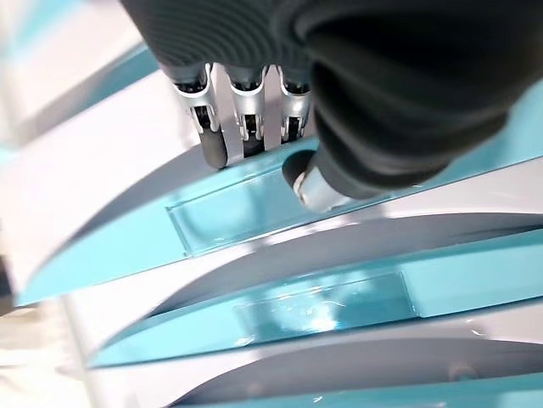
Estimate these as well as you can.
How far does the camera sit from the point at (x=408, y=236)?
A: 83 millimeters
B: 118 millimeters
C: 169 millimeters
B: 118 millimeters
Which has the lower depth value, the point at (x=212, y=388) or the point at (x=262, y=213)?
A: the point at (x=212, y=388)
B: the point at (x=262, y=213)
B: the point at (x=262, y=213)
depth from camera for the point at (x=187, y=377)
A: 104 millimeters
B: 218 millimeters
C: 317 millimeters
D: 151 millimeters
D: 151 millimeters
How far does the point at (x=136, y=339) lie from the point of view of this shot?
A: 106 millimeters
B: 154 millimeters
B: 154 millimeters
